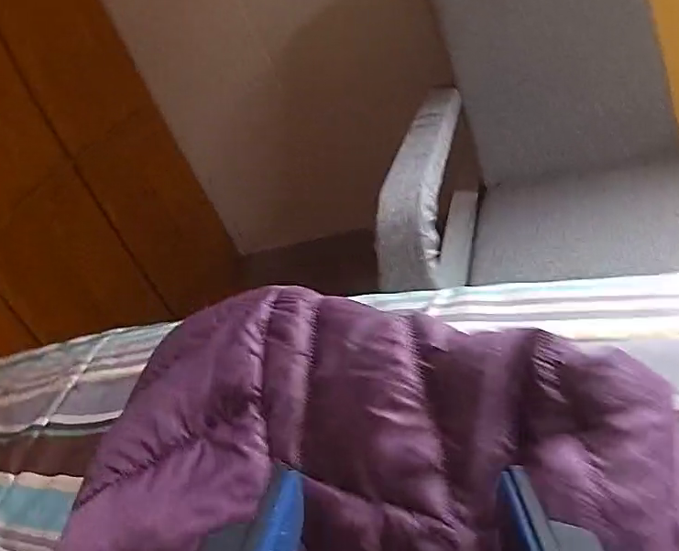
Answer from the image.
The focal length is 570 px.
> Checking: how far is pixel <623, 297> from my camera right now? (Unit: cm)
32 centimeters
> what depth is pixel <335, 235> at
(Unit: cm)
169 centimeters
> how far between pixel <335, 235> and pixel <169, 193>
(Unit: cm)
52 centimeters
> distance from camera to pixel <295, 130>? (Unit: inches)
61 inches
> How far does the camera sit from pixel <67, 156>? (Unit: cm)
131 centimeters
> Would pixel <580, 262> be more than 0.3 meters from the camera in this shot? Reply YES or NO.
YES
